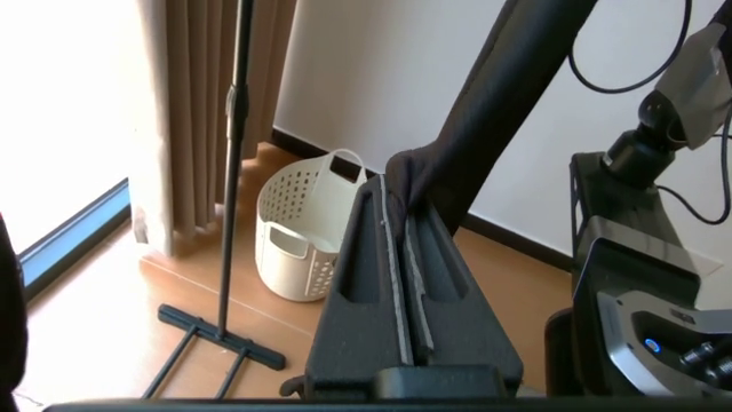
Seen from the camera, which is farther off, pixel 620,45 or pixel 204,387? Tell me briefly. It's pixel 620,45.
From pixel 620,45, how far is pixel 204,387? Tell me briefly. It comes to 165.9 cm.
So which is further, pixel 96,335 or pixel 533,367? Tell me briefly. I'd go with pixel 533,367.
